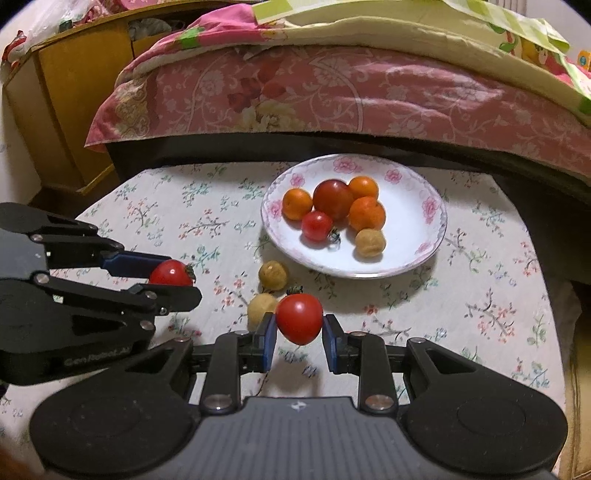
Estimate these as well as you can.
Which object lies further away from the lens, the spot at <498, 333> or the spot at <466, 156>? The spot at <466, 156>
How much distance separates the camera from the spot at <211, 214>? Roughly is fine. 322 mm
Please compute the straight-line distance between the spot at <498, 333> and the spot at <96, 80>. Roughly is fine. 1109 mm
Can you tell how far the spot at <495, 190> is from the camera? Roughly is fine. 270 mm
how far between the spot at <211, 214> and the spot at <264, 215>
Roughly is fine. 96 mm
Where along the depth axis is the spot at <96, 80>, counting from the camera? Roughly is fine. 574 mm
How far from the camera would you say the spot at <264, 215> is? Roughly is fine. 261 mm
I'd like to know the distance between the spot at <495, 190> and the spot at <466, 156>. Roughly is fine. 56 mm
